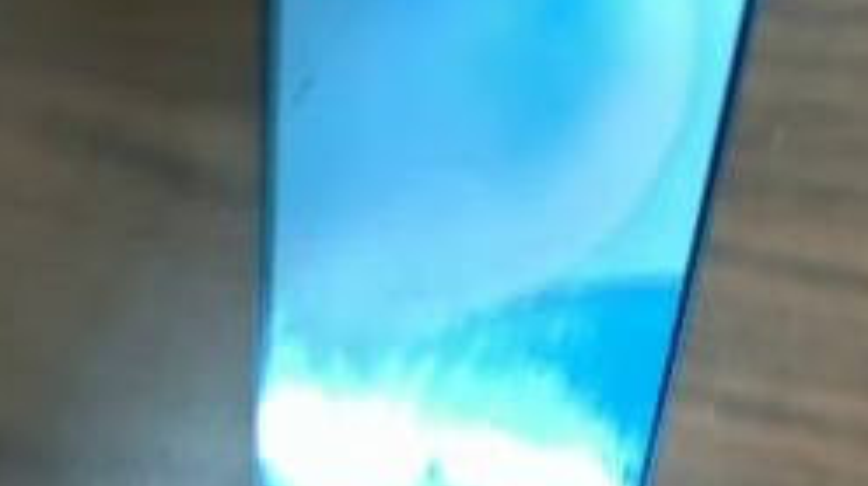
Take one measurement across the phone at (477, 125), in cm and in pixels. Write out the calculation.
True size: about 7.3 cm
Endpoints: (267, 121), (722, 131)
Apparent size = sqrt((722 - 267)^2 + (131 - 121)^2) = 455 px
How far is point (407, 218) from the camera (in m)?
0.191
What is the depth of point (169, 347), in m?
0.211
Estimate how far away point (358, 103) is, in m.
0.180
